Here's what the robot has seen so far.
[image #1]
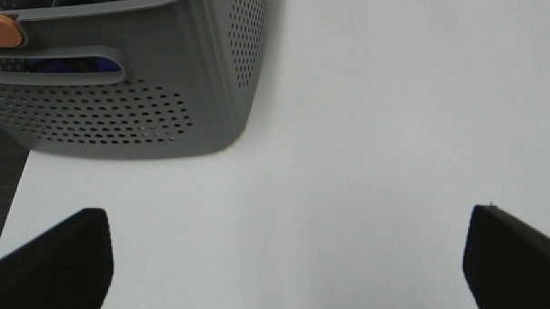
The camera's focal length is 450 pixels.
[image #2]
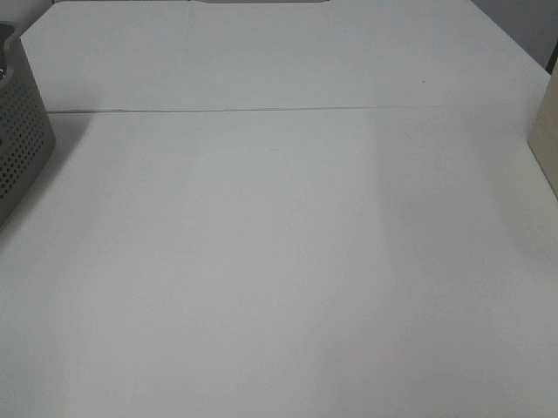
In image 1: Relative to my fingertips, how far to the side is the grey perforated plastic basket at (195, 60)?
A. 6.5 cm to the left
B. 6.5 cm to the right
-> A.
